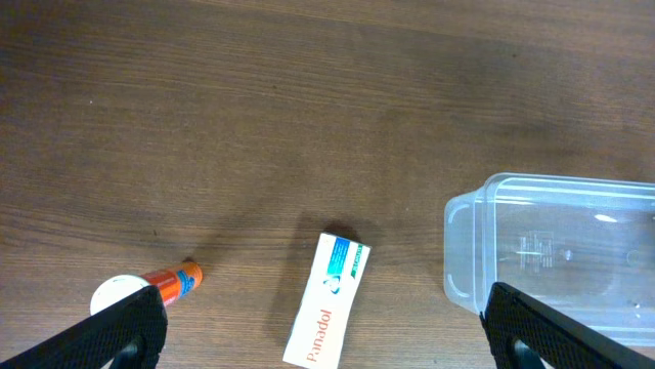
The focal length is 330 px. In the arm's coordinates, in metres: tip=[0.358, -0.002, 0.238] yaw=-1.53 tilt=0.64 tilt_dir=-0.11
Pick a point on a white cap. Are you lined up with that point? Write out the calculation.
White cap: at (119, 286)
Where the gripper would land if lowered straight down: (299, 259)
Gap right in the picture ≈ -0.107 m
Gap up in the picture ≈ -0.010 m
Picture right, in the arm's axes = (cos(yaw), sin(yaw)) = (cos(-1.53), sin(-1.53)) = (0.041, -0.999)
Picture up, in the arm's axes = (-sin(yaw), cos(yaw)) = (0.999, 0.041)
Move = gap right · picture right + gap up · picture up = -0.107 · (0.041, -0.999) + (-0.010) · (0.999, 0.041) = (-0.014, 0.106) m
Goal = tip + move = (0.358, -0.002) + (-0.014, 0.106) = (0.344, 0.104) m
Distance to move = √((-0.014)² + 0.106²) = 0.107 m
Lined up (within 0.02 m)? 0.107 ≥ 0.02, so no
